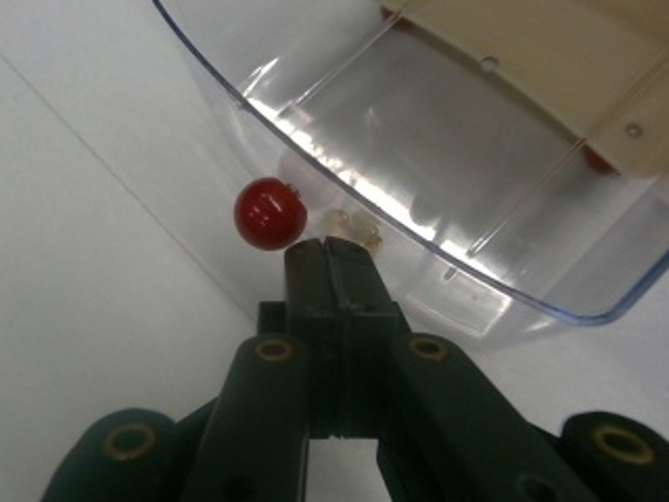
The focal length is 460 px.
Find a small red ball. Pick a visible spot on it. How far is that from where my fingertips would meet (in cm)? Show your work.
Where the fingertips would meet: pixel (317, 277), depth ≈ 11.2 cm
Small red ball: pixel (270, 212), depth ≈ 11.4 cm
Ahead = object depth − fingertip depth = 11.4 − 11.2 = 0.2 cm
Right of the fingertips ≈ -1.1 cm
Down from the fingertips ≈ -1.6 cm
Straight-line distance = √(ahead² + right² + down²) = √(0.2² + (-1.1)² + (-1.6)²) = 2.0 cm
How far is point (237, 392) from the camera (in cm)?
6.2
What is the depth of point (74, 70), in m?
0.187
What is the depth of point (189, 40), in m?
0.189
